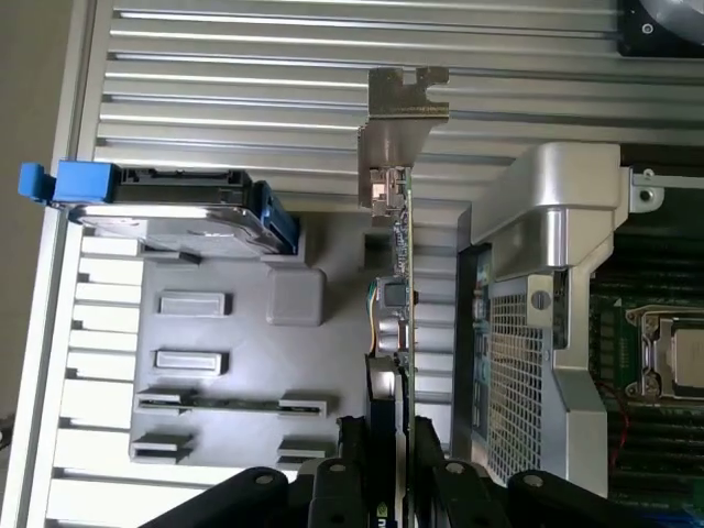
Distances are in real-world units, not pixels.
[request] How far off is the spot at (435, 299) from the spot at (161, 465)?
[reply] 26.2 centimetres.
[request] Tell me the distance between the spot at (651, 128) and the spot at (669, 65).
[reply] 6.0 centimetres.
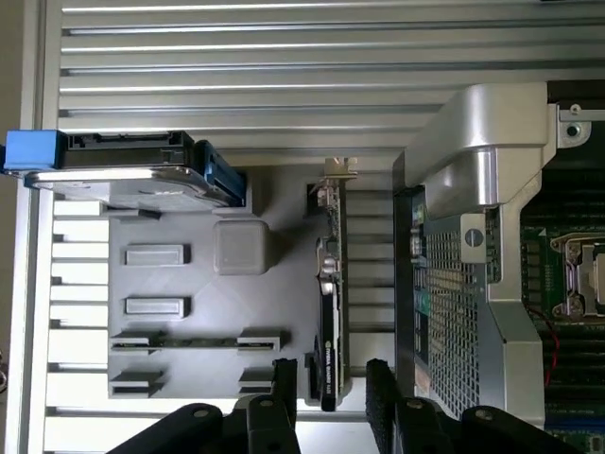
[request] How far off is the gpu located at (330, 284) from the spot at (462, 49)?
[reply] 25.9 centimetres.
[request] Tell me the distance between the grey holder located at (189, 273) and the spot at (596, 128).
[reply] 30.3 centimetres.
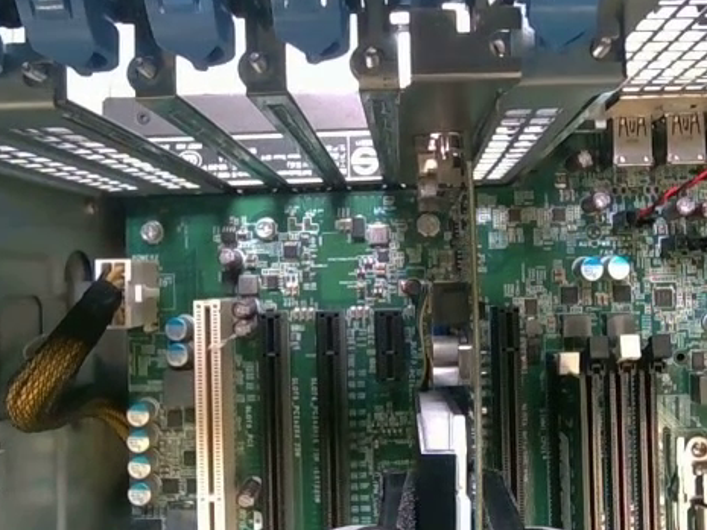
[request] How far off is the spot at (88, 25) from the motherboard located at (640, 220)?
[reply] 17.3 centimetres.
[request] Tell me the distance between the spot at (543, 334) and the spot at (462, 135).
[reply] 9.8 centimetres.
